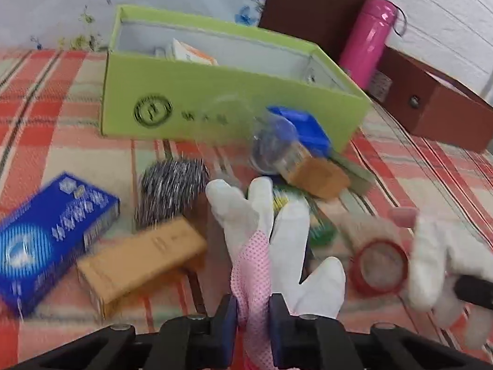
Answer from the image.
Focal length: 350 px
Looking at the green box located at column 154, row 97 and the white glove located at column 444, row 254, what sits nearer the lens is the white glove.
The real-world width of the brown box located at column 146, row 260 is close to 3.7 cm.
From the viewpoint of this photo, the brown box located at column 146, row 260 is 19.8 cm away.
